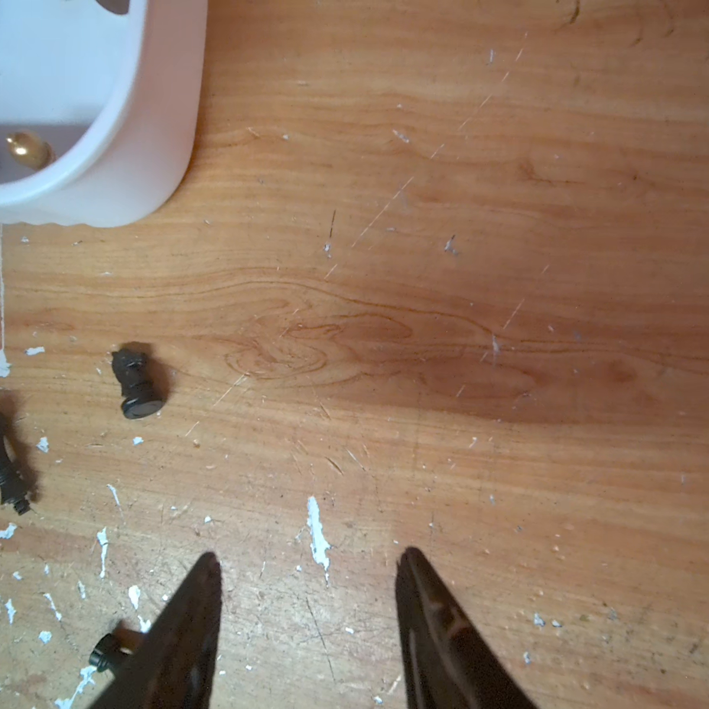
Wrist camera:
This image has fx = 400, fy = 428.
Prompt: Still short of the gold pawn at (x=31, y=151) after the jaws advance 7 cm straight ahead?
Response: Yes.

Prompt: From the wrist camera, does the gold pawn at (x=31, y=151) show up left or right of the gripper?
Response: For alignment with the gold pawn at (x=31, y=151), the direction of travel is left.

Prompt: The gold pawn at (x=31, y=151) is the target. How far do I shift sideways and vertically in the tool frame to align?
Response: To line the gripper up with the gold pawn at (x=31, y=151) in its own frame, it should move 11.3 cm left and 8.2 cm up.

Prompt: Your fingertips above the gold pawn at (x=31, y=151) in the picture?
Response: No.

